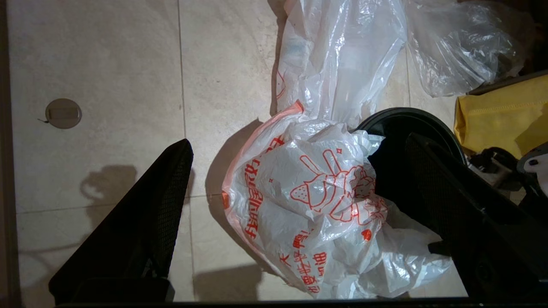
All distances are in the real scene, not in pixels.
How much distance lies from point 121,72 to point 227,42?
0.234 m

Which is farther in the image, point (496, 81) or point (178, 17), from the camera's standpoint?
point (496, 81)

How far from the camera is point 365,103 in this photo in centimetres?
61.6

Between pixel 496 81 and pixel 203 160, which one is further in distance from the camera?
pixel 496 81

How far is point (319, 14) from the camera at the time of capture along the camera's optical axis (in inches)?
21.80

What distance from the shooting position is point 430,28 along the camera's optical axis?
0.759 meters

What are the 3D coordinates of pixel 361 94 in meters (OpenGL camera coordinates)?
(0.192, 0.142, -0.611)

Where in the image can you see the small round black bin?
(411, 124)

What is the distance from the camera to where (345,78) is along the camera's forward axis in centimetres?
62.1

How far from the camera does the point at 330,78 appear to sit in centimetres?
61.3

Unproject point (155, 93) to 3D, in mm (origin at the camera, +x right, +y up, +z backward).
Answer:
(-251, 138, -582)

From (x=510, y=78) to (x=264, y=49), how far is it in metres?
0.656

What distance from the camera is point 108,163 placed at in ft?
1.803

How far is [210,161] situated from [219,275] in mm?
250

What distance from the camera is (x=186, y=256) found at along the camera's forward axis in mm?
589

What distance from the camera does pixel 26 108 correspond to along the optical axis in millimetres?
511

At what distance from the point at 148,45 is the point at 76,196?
33.6 cm

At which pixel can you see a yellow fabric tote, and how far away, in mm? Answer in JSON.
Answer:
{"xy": [501, 115], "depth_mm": 716}

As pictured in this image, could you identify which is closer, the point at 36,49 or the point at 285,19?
the point at 36,49
